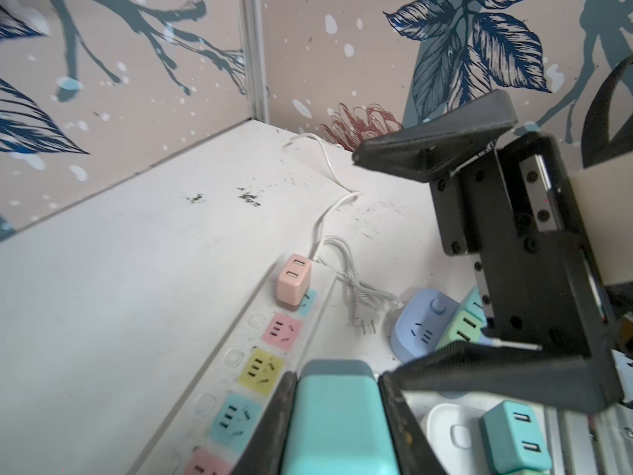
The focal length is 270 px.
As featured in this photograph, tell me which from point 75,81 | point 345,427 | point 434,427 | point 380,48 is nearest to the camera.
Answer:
point 345,427

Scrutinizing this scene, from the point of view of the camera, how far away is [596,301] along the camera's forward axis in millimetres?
109

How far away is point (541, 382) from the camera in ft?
0.326

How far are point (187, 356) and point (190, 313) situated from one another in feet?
0.170

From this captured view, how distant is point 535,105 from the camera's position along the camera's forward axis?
1.531 ft

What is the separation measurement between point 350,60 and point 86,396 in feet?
2.213

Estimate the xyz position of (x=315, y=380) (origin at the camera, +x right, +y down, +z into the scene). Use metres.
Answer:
(0.000, 0.040, 0.080)

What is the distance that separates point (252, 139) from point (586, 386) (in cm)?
70.1

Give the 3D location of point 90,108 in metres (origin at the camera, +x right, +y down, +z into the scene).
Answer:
(-0.385, -0.207, 0.483)

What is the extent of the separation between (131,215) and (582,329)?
0.546 m

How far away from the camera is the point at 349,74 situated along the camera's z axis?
0.610m

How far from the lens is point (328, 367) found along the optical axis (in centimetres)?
8.7

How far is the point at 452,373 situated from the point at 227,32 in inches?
31.11

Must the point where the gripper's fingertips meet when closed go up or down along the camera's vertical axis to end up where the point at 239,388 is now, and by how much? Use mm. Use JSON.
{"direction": "down", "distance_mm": 81}

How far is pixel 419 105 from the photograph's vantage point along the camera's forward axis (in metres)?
0.570

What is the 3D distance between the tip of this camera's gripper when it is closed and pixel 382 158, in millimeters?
100

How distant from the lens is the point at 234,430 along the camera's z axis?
0.233 m

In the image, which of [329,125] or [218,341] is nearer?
[218,341]

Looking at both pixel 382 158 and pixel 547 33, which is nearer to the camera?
pixel 382 158

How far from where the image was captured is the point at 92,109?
486mm

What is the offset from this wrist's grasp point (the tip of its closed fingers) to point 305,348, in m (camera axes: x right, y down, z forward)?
(-0.017, 0.067, 0.210)

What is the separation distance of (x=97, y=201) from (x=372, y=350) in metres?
0.499

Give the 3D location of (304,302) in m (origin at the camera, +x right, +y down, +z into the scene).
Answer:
(-0.013, 0.071, 0.320)

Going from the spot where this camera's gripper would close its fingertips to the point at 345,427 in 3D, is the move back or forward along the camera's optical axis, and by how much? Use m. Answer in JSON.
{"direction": "back", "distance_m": 0.030}

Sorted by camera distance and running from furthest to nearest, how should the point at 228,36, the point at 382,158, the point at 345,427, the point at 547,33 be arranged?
the point at 228,36, the point at 547,33, the point at 382,158, the point at 345,427

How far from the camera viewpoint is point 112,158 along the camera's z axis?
53.6 centimetres

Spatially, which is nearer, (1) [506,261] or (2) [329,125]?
(1) [506,261]
